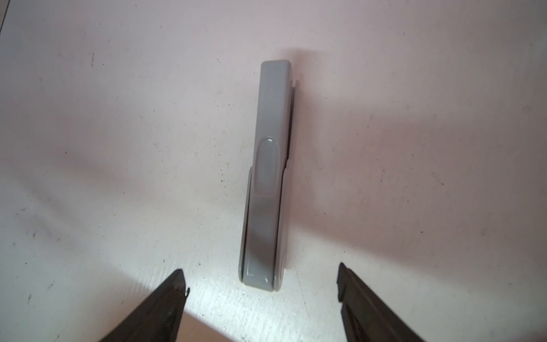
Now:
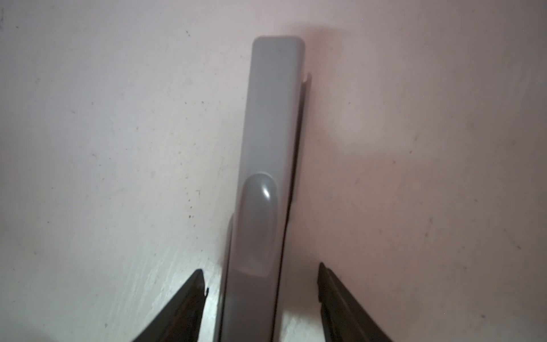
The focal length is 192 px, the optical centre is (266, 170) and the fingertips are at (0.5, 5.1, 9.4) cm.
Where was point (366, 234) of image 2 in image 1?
[341, 183]
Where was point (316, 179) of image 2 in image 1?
[305, 149]
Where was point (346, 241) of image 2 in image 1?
[328, 189]
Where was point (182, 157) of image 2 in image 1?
[216, 141]
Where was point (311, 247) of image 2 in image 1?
[305, 194]
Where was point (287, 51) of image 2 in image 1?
[281, 68]
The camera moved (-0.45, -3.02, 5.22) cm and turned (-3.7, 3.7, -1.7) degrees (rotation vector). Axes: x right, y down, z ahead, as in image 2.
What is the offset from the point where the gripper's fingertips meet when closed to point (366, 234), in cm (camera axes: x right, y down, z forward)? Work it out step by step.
Match in image 1: (341, 183)
Lens distortion: small
With the camera's turn undone = (341, 183) rotated by (3.7, -3.7, 1.7) degrees = (327, 172)
Disparity in y = 172 − 234 = -62 px
Pixels from centre = 172 − 170 = 2 px
Depth = (focal length × move down − pixels from centre × move ahead) ÷ disparity = (192 × (-3.02) − 2 × 5.22) ÷ (-62) = (-579.84 − 10.44) ÷ (-62) = -590.28 ÷ (-62) = 9.5 cm
Right of the camera ≈ 5.0 cm
Down from the camera ≈ 2.9 cm
From the fingertips = (right, down, depth) − fingertips = (5.0, 2.9, 9.5) − (0.5, 5.1, 9.4) = (4.5, -2.2, 0.1) cm
Is that point where the fingertips would close? no
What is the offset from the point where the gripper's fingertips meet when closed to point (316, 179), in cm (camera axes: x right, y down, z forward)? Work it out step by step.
Match in image 1: (305, 149)
Lens distortion: small
With the camera's turn undone = (305, 149) rotated by (3.7, -3.7, 1.7) degrees = (293, 138)
Disparity in y = 138 − 179 = -41 px
Pixels from centre = 138 − 170 = -32 px
Depth = (focal length × move down − pixels from centre × move ahead) ÷ disparity = (192 × (-3.02) − (-32) × 5.22) ÷ (-41) = (-579.84 − (-167.04)) ÷ (-41) = -412.8 ÷ (-41) = 10.1 cm
Right of the camera = (x − centre x) × depth ÷ focal length = (316 − 266) × 10.1 ÷ 192 = 2.6 cm
Down from the camera = (y − centre y) × depth ÷ focal length = (179 − 170) × 10.1 ÷ 192 = 0.5 cm
From the fingertips = (right, down, depth) − fingertips = (2.6, 0.5, 10.1) − (0.5, 5.1, 9.4) = (2.1, -4.6, 0.7) cm
Is that point where the fingertips would close? no
